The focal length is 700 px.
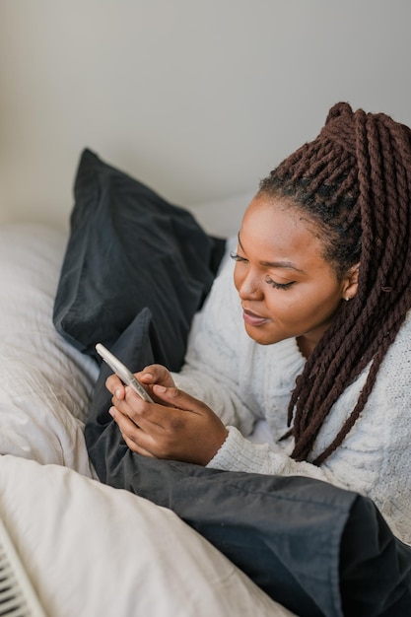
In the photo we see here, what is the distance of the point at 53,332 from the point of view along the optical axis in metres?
1.26

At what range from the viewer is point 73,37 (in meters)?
1.64

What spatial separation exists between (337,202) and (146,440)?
0.43m

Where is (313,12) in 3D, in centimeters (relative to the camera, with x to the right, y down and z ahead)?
(27, -74, 175)

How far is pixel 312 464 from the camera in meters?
1.14

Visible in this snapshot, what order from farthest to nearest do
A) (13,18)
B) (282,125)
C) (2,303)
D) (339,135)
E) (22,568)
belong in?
1. (282,125)
2. (13,18)
3. (2,303)
4. (339,135)
5. (22,568)

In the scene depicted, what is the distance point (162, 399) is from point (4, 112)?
99 cm

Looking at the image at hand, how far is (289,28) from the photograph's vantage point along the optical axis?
1761mm

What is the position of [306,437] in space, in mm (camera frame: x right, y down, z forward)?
(165, 211, 1151)

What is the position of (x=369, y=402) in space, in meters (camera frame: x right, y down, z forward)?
(0.25, 0.14, 1.07)

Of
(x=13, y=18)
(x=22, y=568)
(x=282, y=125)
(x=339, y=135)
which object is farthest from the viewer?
(x=282, y=125)

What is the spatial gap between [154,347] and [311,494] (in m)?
0.53

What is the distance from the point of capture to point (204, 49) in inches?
68.7

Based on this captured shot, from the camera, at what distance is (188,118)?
5.96 ft

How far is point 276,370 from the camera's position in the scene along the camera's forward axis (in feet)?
4.03

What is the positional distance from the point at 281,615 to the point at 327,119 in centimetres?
74

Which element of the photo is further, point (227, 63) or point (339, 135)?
point (227, 63)

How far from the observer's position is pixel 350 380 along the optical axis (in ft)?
3.59

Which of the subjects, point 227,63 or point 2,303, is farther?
point 227,63

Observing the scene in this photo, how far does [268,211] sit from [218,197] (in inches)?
37.6

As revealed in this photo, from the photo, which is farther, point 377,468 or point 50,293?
point 50,293

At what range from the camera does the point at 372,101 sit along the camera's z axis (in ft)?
6.13

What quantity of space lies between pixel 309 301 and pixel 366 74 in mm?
1047
